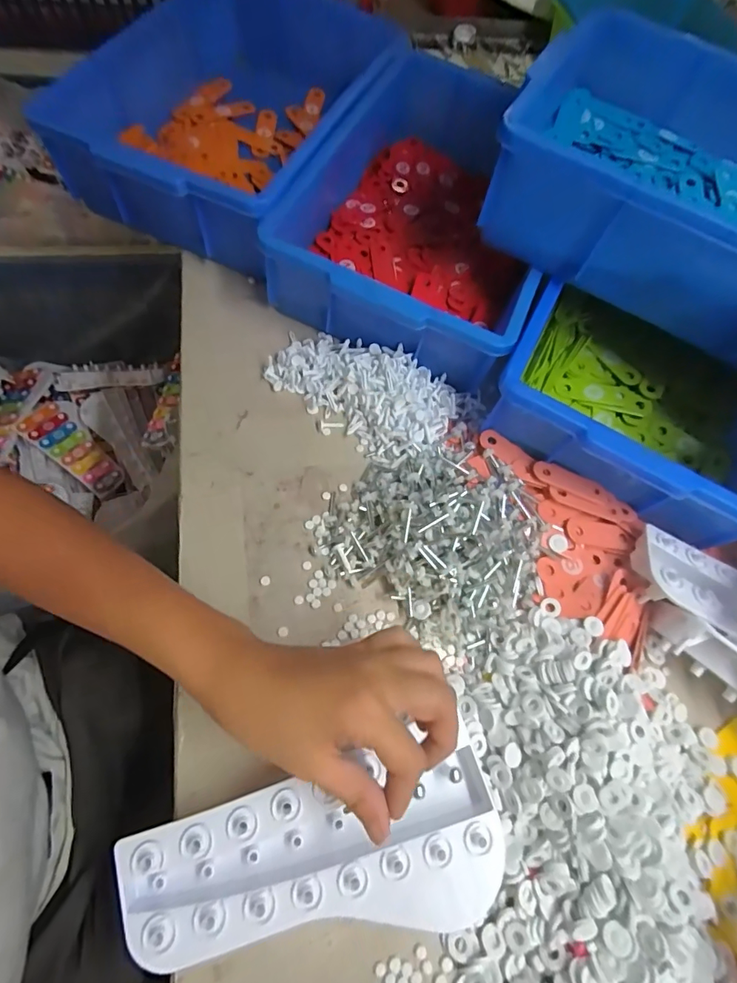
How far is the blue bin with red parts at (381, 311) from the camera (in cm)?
49.6
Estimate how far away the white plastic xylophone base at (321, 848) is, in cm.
29.2
